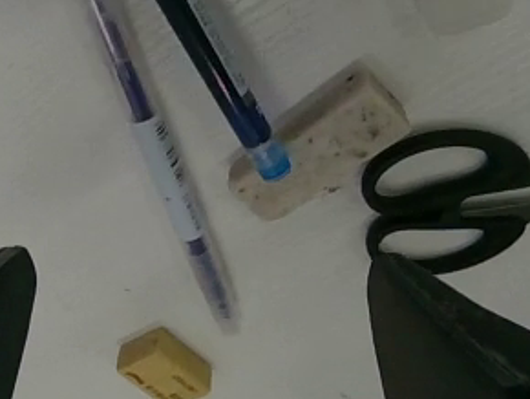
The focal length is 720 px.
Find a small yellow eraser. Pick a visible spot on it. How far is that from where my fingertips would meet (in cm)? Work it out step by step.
Where the fingertips would meet: at (200, 265), depth ~ 14.9 cm
Small yellow eraser: at (154, 363), depth ~ 27.0 cm
Forward = object depth - fingertip depth = 27.0 - 14.9 = 12.1 cm
Right of the fingertips ~ -2.2 cm
Down from the fingertips ~ 5.1 cm
Total distance = sqrt(forward**2 + right**2 + down**2) = sqrt(12.1**2 + (-2.2)**2 + 5.1**2) = 13.3 cm
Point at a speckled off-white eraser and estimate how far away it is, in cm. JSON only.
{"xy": [349, 118], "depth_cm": 19.8}
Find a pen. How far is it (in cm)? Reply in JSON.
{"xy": [154, 140], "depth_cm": 20.8}
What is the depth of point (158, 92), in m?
0.204
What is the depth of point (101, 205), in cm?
23.3
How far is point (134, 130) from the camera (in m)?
0.207
